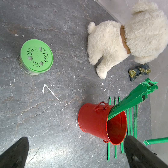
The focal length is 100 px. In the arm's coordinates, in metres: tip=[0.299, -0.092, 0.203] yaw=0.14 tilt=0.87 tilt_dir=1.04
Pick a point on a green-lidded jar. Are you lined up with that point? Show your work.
Green-lidded jar: at (36, 57)
Spot straight below the gripper: (31, 119)
Gap right in the image: about -0.011 m, after correcting for the viewing angle (in raw pixels, the point is right of the landing spot)
Gap up in the image: about 0.126 m
Image right, in the arm's axes = (cos(yaw), sin(yaw)) = (cos(0.14), sin(0.14)) = (0.990, 0.140)
Image up, in the arm's axes = (-sin(yaw), cos(yaw)) = (-0.140, 0.990)
Move = gap right * image right + gap up * image up = -0.011 * (0.990, 0.140) + 0.126 * (-0.140, 0.990) = (-0.029, 0.123) m
Goal = tip + move = (0.299, -0.092) + (-0.029, 0.123) = (0.270, 0.031) m
Distance to move = sqrt((-0.029)^2 + 0.123^2) = 0.126 m
Lined up (within 0.02 m)? 0.126 >= 0.02, so no
